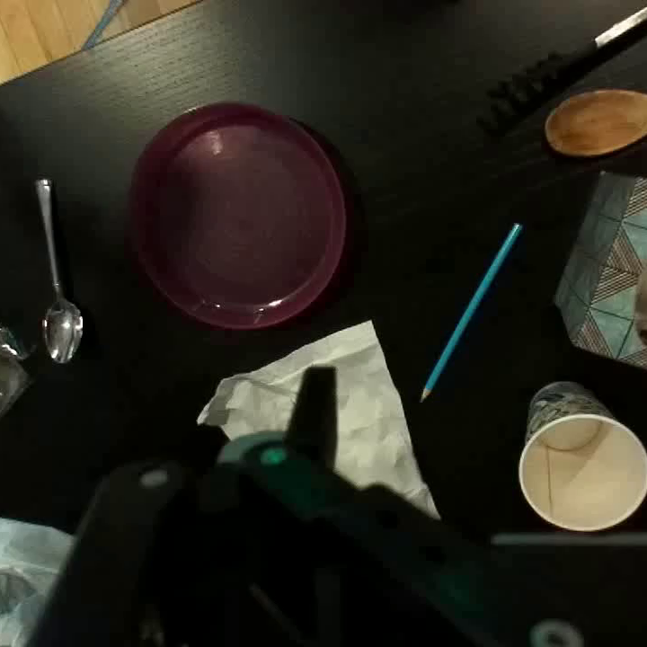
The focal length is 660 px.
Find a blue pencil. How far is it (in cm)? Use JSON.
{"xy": [512, 236], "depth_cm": 53.6}
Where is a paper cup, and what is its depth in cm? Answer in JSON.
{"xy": [584, 464], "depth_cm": 54.0}
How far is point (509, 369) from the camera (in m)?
0.562
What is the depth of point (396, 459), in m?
0.575
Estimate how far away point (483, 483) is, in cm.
59.0
